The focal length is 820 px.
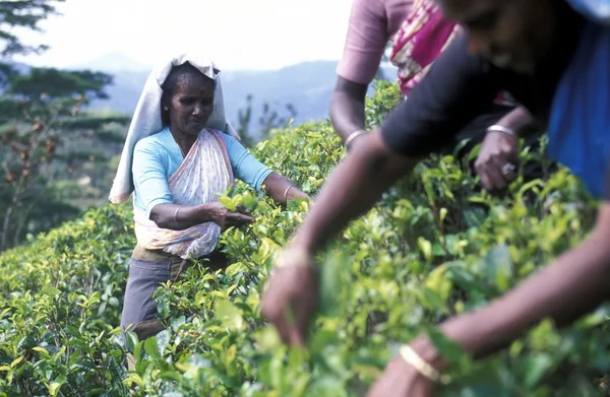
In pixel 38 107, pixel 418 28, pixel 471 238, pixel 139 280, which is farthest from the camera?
pixel 38 107

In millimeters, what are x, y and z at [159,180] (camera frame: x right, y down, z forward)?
(-660, -83, 3719)

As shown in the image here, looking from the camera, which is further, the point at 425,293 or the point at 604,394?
the point at 604,394

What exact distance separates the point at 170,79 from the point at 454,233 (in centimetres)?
223

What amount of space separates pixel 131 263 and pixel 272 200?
2.99 feet

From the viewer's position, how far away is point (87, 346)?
138 inches

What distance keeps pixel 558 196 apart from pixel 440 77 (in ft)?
1.19

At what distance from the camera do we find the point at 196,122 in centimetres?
391

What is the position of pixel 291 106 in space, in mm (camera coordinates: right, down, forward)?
(-543, -3658, 32500)

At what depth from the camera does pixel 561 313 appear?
4.12 feet

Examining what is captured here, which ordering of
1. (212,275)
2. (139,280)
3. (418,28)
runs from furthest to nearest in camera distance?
1. (139,280)
2. (212,275)
3. (418,28)

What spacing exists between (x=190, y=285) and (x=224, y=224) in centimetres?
34

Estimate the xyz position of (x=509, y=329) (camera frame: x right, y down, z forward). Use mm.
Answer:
(314, 201, 1262)

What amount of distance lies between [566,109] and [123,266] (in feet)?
13.9

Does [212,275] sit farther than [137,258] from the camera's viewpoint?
No

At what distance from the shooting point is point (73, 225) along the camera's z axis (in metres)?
6.78

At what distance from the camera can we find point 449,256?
191 cm

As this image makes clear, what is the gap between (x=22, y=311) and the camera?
4.05 m

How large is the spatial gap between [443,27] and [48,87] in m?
28.2

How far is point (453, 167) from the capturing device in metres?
2.10

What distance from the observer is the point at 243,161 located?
4.01m

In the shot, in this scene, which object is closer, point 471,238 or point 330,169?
point 471,238

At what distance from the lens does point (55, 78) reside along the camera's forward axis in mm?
29078
